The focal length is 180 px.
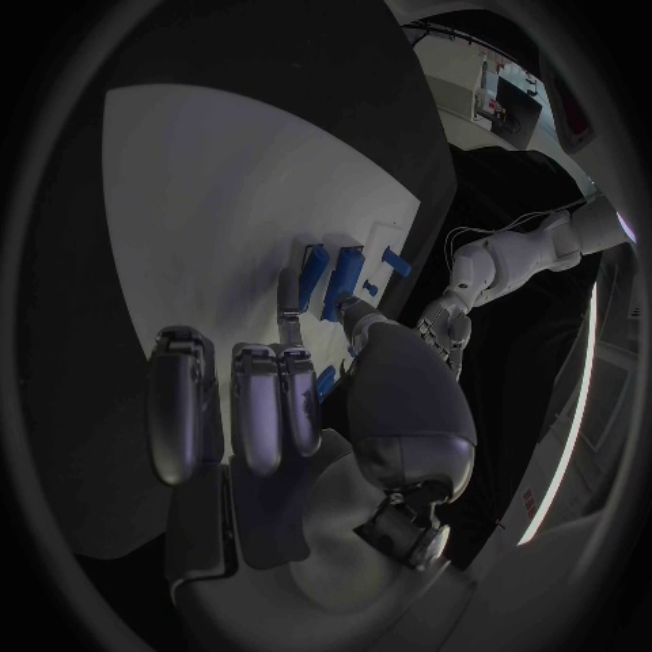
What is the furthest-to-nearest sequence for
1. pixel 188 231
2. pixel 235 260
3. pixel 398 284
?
pixel 398 284
pixel 235 260
pixel 188 231

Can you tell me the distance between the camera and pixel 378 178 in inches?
6.74

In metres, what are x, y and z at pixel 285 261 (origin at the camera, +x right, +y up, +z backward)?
(-0.029, 0.041, -0.143)

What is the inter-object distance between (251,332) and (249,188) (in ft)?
0.315

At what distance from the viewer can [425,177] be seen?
0.851 ft

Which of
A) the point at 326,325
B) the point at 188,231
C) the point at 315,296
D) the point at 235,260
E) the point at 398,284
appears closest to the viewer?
the point at 188,231

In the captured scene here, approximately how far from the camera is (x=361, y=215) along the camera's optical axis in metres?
0.185

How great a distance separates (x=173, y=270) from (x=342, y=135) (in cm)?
14.3

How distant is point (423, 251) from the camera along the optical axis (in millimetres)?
525

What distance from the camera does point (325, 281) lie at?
17.5cm

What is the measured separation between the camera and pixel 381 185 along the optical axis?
18.1 cm

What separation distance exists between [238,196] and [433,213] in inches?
20.67

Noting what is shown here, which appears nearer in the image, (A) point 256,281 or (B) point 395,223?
(A) point 256,281

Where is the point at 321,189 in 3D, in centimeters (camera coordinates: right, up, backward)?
(0.0, 8.6, -12.9)

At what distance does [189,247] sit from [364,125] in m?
0.160

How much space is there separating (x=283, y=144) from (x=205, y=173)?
49mm

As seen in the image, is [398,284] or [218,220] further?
[398,284]

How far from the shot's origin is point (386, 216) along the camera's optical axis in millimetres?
224

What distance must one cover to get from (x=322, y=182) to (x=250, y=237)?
66 millimetres

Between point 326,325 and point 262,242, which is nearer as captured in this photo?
point 262,242

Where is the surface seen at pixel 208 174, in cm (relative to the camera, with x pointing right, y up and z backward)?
(-5.8, 6.2, -7.1)

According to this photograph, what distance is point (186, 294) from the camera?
0.094m

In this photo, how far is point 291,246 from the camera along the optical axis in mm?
139
